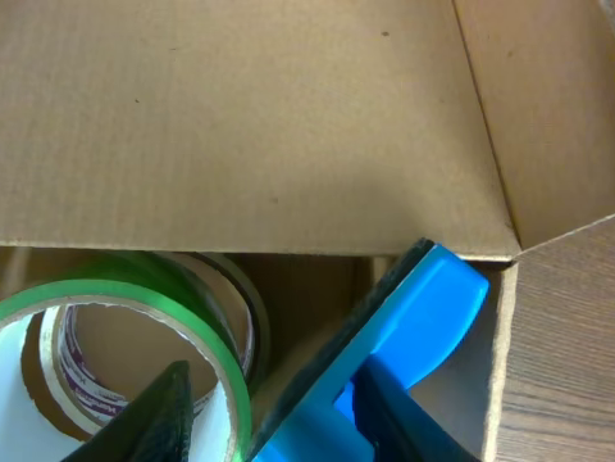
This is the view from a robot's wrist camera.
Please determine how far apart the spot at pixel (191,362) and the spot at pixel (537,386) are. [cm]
I'd say 19.6cm.
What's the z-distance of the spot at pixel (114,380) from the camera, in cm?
Maybe 17.9cm.
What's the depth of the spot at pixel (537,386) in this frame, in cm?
That's 24.8cm.
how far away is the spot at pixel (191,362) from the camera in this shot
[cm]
Close to 18.8cm.
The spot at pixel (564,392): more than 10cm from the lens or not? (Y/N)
Y
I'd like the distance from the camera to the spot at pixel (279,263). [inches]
7.6in, roughly.
